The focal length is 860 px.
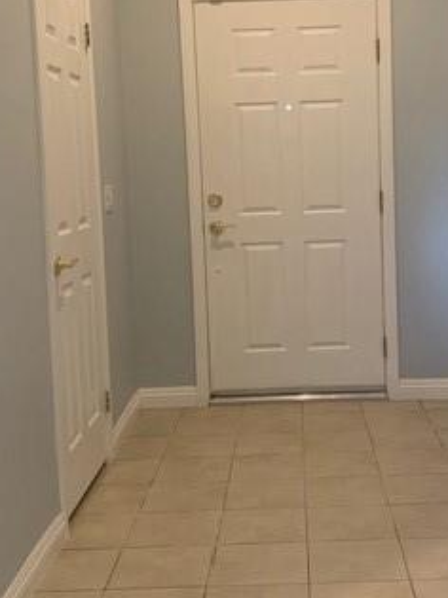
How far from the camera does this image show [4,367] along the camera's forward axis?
2410 millimetres

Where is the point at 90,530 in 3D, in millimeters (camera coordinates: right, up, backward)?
(-443, -770, -2973)

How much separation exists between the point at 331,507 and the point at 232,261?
159 centimetres

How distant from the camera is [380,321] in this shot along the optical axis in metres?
4.23

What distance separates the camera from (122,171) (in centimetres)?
412

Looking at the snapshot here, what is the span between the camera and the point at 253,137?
163 inches

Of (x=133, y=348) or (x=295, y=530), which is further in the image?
(x=133, y=348)

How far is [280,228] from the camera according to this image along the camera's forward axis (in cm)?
422

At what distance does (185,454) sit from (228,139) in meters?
1.52

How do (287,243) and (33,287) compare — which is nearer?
(33,287)

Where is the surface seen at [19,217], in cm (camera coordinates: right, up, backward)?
(-60, 24, -256)

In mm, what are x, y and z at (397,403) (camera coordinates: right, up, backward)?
(849, -507, -4173)

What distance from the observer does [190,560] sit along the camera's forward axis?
2.68m

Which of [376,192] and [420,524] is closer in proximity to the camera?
[420,524]

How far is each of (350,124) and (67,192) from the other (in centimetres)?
159

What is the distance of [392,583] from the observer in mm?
2438

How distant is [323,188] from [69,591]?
2.29 m

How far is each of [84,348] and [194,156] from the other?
1.27 m

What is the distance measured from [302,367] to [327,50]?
5.16ft

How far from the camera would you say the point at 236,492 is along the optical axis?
3.19m

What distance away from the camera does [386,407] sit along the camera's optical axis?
13.5 feet
